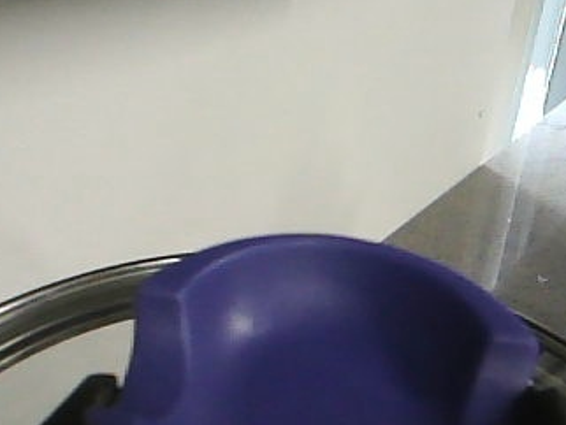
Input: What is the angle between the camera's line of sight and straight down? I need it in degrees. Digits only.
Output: 62
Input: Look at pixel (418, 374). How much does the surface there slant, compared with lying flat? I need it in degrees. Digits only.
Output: 31
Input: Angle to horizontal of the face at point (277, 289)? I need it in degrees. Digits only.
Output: 48
